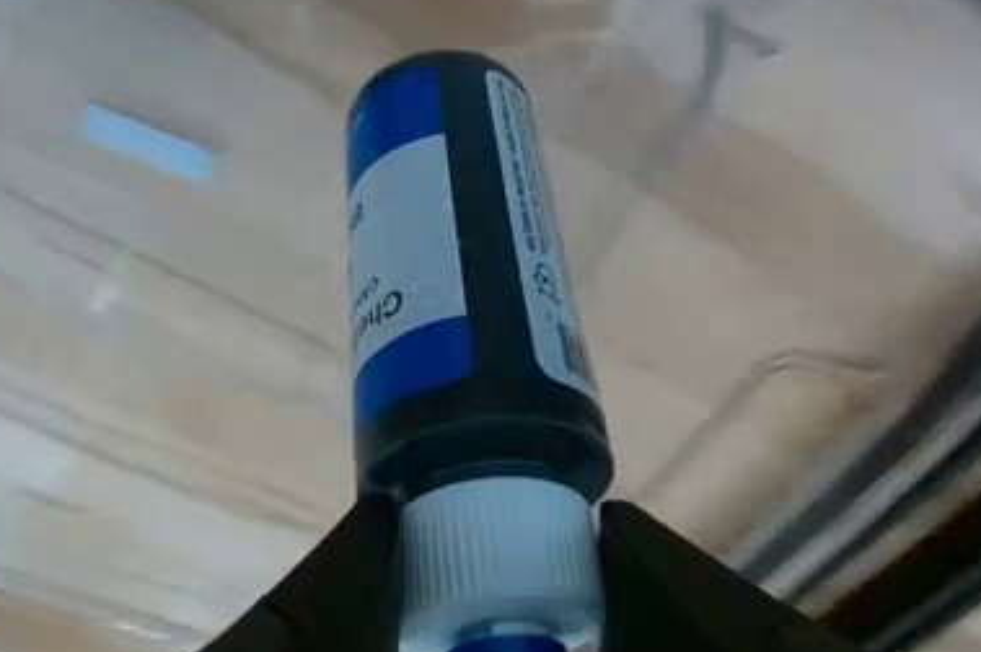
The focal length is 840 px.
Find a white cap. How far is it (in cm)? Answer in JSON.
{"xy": [498, 531], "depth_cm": 9.7}
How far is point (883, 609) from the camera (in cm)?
27.9
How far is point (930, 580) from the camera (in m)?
0.272
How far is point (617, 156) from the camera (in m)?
0.206
